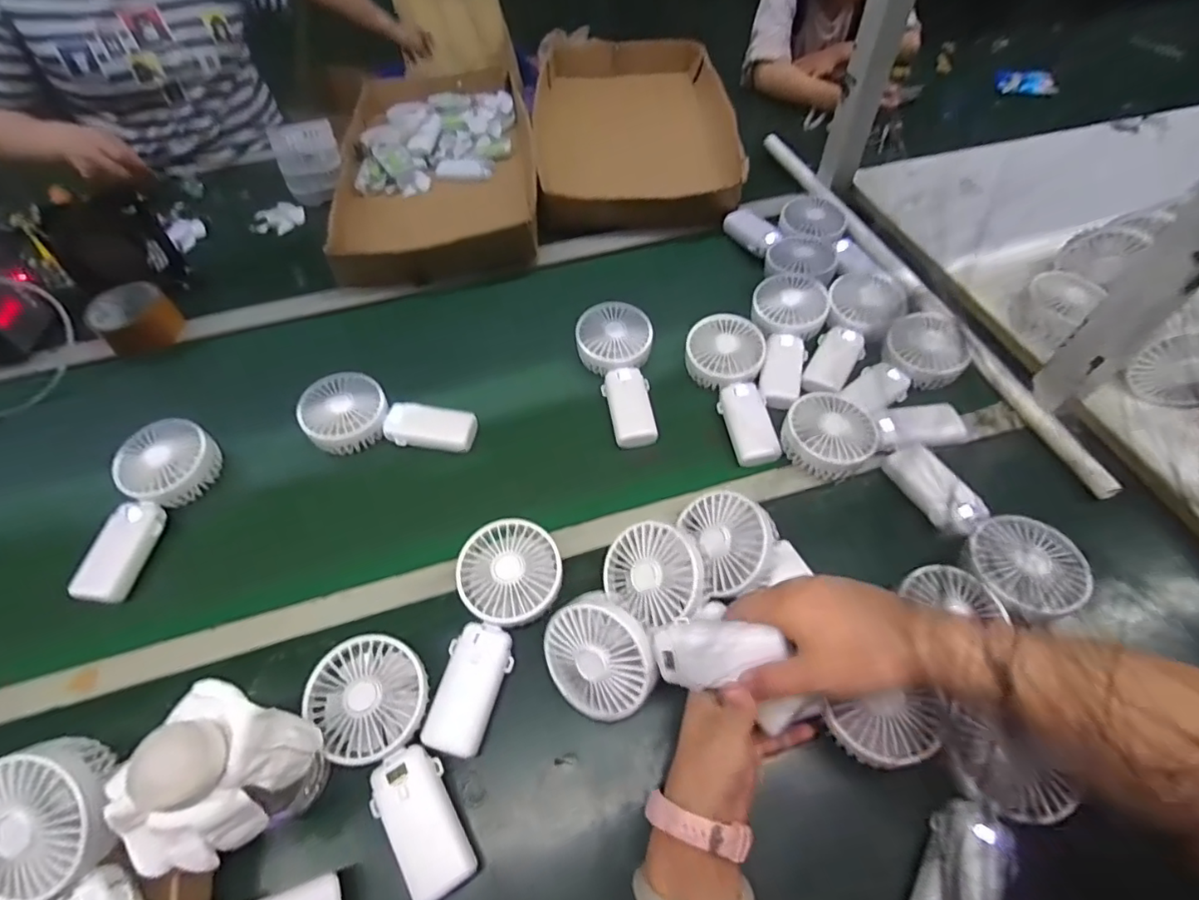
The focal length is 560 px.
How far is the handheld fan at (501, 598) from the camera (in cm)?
47.5
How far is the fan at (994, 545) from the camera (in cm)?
50.9
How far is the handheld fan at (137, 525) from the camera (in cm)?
56.1
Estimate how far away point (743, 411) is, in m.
0.61
